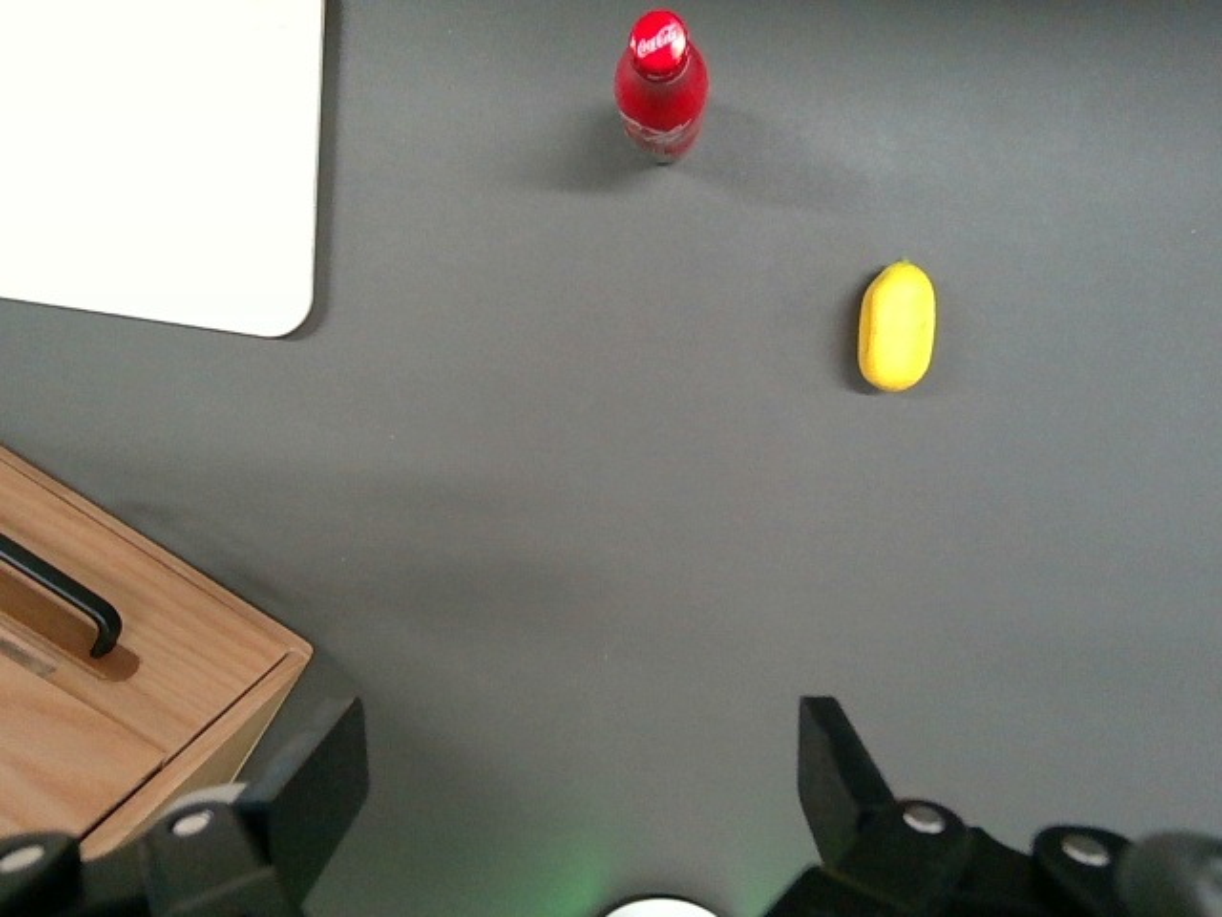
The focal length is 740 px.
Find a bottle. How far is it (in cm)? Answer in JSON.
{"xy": [659, 75], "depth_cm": 34.7}
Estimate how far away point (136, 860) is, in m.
0.096
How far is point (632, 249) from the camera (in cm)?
52.5
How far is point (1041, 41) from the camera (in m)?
0.481
